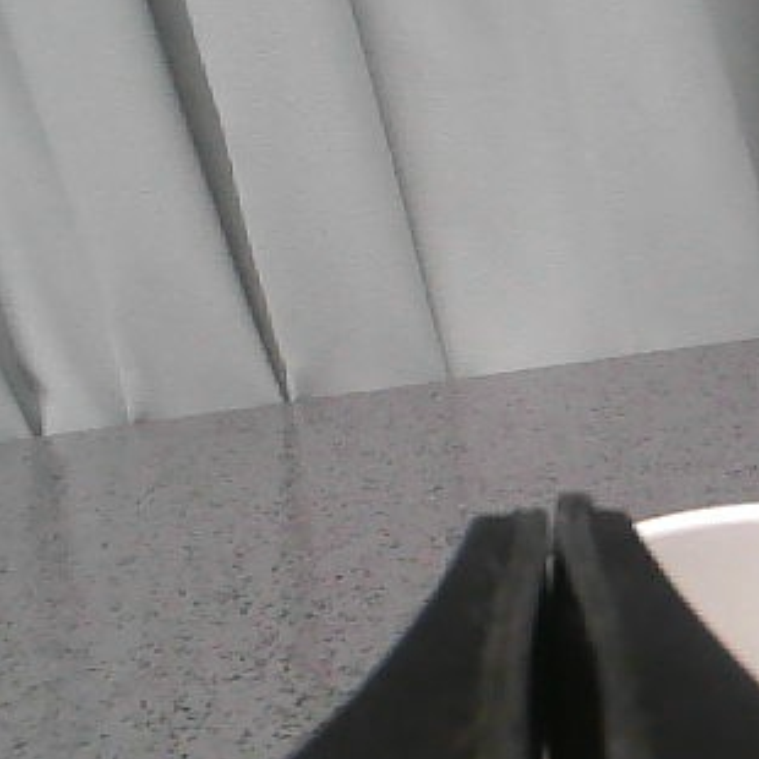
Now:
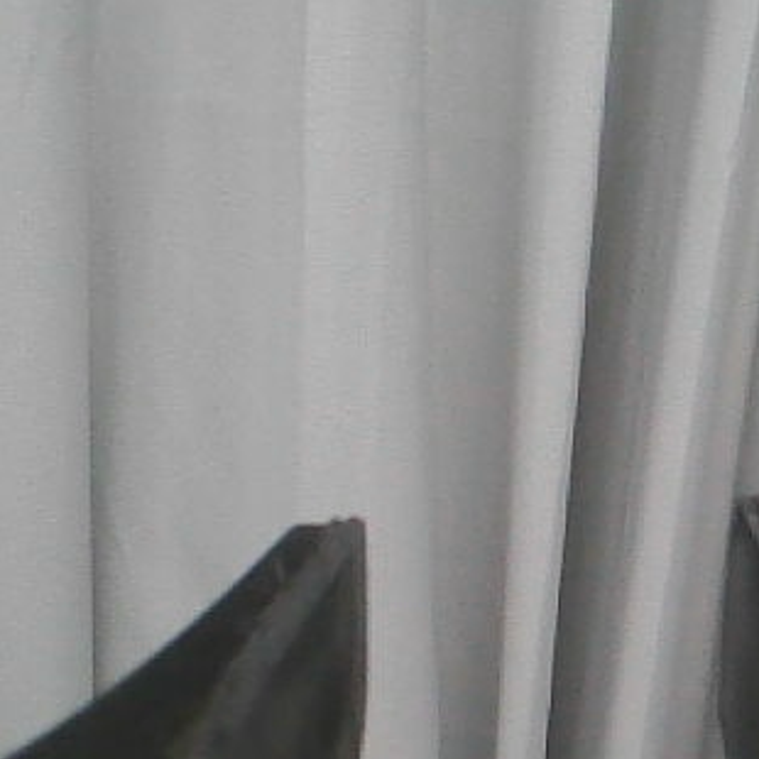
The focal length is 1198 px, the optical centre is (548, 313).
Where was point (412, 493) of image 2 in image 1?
out of view
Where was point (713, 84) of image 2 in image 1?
out of view
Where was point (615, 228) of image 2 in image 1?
out of view
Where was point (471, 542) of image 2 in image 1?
out of view
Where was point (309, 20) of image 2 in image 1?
out of view
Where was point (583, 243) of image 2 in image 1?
out of view
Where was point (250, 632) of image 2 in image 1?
on the gripper
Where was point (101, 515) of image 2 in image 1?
out of view
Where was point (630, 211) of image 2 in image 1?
out of view
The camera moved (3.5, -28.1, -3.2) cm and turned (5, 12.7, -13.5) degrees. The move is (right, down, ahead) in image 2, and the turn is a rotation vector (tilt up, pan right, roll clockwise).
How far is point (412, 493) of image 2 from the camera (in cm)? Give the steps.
Match in image 1: out of view, so can't triangulate
Estimated depth: about 63.4 cm
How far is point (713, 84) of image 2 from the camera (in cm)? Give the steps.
Match in image 1: out of view, so can't triangulate
Estimated depth: about 63.4 cm
